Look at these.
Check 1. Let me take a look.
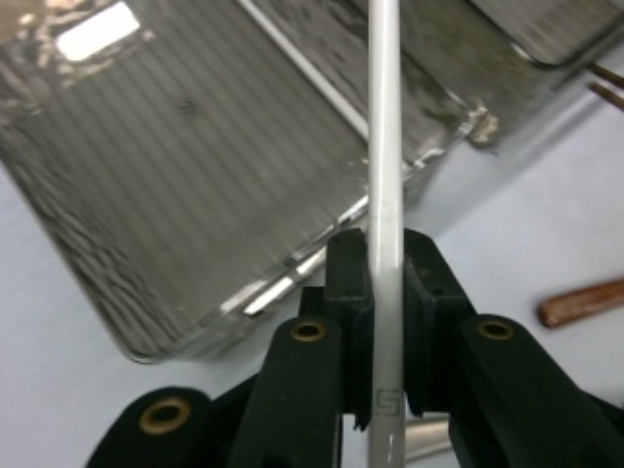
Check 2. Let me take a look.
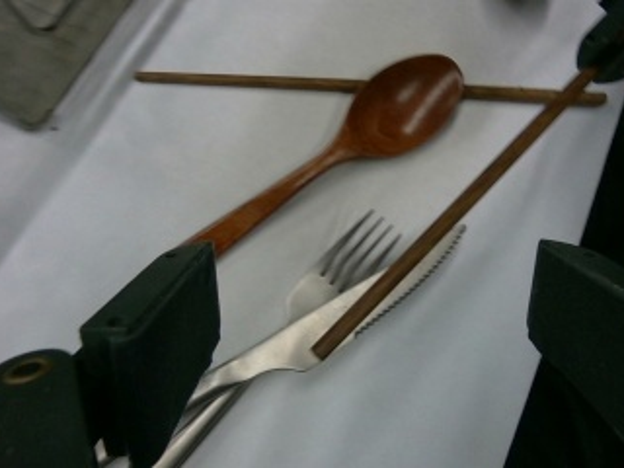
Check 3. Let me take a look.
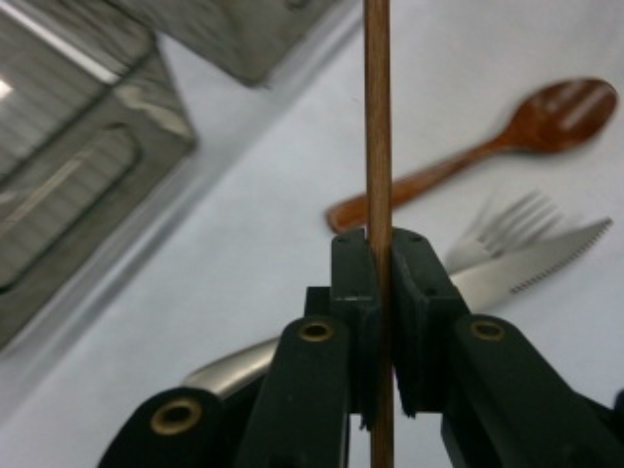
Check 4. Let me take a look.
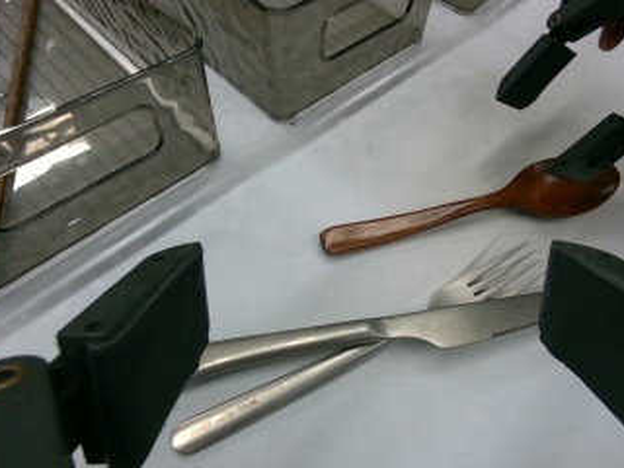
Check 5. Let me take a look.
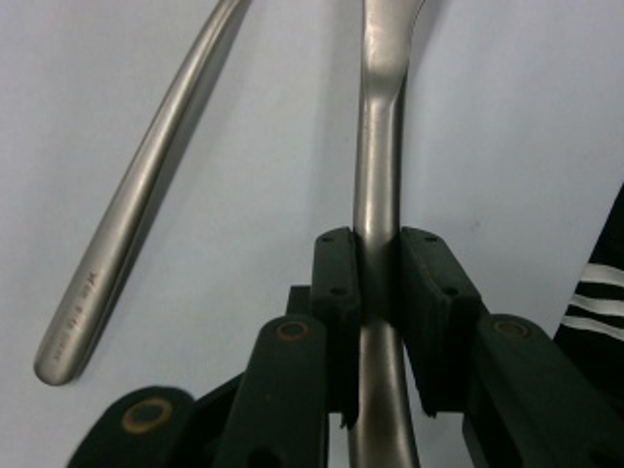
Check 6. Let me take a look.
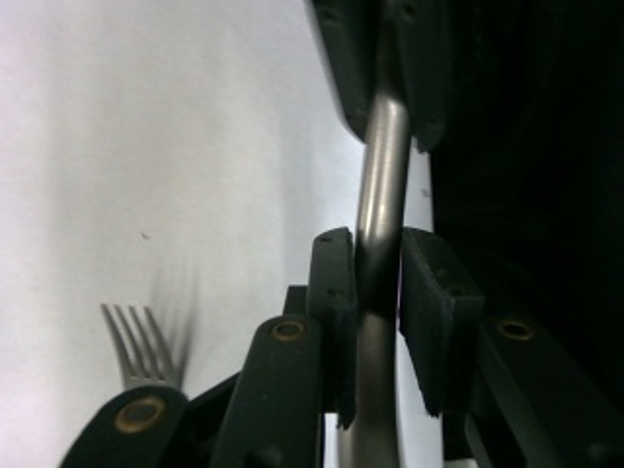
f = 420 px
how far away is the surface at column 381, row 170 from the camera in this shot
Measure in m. 0.089 metres.
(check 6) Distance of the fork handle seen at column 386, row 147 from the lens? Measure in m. 0.089 metres.
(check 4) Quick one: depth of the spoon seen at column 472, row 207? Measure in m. 0.237 metres.
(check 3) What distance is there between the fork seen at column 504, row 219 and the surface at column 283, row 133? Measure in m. 0.132 metres.
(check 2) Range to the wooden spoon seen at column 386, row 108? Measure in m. 0.202 metres.
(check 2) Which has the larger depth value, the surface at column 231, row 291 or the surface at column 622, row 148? The surface at column 622, row 148.
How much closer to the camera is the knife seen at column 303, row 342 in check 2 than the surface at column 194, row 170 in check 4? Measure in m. 0.071 metres.
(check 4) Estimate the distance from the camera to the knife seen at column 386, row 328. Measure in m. 0.195 metres.
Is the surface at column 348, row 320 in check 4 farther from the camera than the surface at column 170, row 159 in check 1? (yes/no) No.
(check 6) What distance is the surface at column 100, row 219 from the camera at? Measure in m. 0.187 metres.
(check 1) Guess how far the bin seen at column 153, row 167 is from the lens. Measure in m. 0.242 metres.
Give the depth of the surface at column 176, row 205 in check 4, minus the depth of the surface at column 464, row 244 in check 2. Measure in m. 0.038 metres.
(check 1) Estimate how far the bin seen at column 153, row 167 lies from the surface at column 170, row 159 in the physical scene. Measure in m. 0.010 metres.
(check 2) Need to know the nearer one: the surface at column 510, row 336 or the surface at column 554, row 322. The surface at column 554, row 322.
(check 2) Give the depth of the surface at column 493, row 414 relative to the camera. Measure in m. 0.184 metres.
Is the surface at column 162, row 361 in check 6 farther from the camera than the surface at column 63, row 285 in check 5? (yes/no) Yes.
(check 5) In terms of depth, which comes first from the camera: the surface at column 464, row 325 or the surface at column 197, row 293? The surface at column 464, row 325.
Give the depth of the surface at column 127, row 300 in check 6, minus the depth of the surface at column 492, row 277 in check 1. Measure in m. -0.036 metres.
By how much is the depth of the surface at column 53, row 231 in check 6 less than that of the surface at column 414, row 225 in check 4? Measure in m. 0.041 metres.
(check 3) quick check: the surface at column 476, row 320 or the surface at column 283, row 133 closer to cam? The surface at column 476, row 320.
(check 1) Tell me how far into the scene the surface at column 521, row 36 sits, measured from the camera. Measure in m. 0.260 metres.
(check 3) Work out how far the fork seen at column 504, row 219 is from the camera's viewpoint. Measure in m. 0.225 metres.
